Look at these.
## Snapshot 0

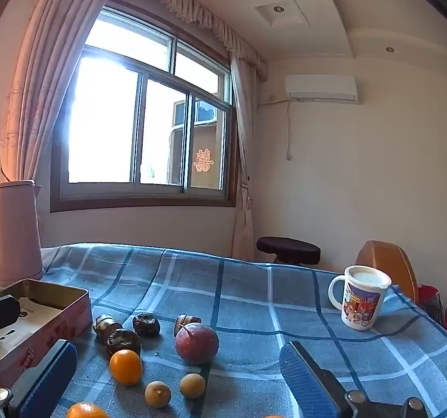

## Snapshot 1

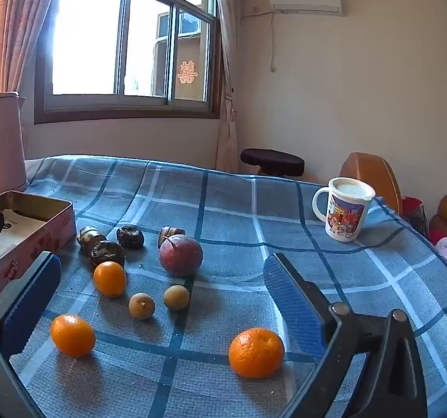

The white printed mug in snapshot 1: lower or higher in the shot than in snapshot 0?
Higher.
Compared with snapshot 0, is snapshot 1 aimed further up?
No.
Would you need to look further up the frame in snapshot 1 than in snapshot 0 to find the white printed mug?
Yes.
